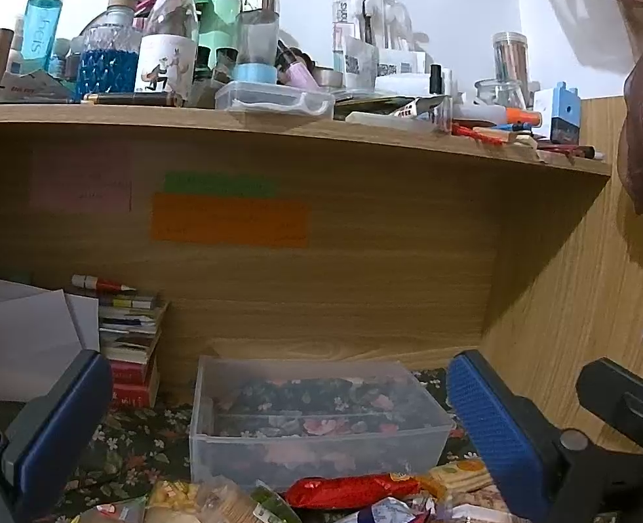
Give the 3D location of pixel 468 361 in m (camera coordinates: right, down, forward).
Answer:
(0.041, 0.027, 0.104)

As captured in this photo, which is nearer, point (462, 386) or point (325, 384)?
point (462, 386)

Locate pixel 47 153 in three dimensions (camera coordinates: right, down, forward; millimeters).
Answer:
(-349, -137, 419)

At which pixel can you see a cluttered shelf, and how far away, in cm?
(253, 122), 27.9 cm

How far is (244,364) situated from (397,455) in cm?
21.0

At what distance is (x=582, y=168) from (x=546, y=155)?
0.065 m

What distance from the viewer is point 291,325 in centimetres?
55.7

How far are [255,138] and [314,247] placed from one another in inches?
9.00

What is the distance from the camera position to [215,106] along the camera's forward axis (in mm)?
277

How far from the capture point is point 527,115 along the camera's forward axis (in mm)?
378

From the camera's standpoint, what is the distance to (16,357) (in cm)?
33.1

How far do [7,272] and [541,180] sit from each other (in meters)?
0.754

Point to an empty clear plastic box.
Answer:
[314,420]

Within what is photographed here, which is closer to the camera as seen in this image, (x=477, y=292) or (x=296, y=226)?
(x=296, y=226)

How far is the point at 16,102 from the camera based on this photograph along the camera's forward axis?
24.6 cm

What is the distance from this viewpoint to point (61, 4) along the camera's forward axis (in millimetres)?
305

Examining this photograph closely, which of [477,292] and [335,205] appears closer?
[335,205]

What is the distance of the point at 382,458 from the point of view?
1.157 ft

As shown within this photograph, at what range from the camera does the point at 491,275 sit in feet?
2.040

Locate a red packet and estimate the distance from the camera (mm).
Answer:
(356,490), 275 mm
